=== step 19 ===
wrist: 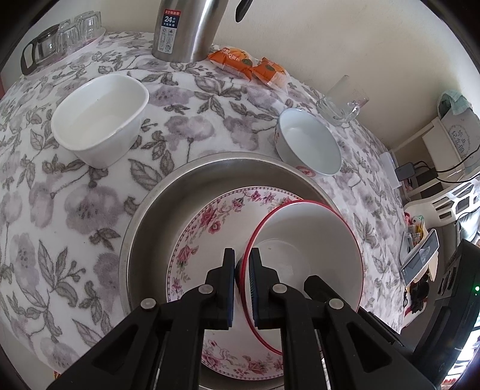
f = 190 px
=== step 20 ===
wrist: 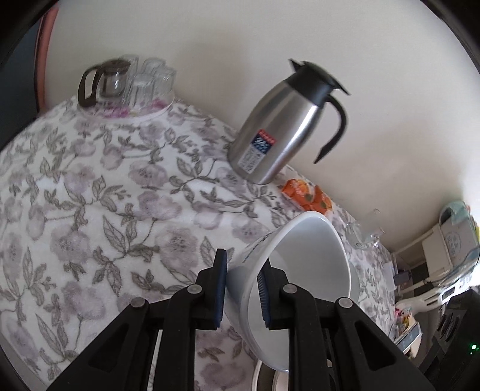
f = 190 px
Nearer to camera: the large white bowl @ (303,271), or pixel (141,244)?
large white bowl @ (303,271)
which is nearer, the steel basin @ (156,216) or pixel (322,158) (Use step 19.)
steel basin @ (156,216)
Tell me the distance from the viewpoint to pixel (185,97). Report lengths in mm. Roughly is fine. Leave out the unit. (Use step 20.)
460
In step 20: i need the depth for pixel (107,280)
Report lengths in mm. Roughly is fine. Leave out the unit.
180
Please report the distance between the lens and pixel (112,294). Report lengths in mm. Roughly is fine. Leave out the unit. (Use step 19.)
134
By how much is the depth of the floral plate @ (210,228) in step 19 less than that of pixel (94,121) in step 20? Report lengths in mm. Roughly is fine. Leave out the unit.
123
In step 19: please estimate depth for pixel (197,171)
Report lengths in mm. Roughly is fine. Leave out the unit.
156
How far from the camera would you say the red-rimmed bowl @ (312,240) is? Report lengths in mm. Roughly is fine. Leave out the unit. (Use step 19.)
162
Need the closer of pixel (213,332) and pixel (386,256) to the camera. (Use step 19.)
pixel (213,332)
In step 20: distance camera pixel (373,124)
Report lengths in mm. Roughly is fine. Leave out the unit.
367
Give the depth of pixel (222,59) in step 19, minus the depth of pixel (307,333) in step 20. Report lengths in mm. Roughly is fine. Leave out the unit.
211
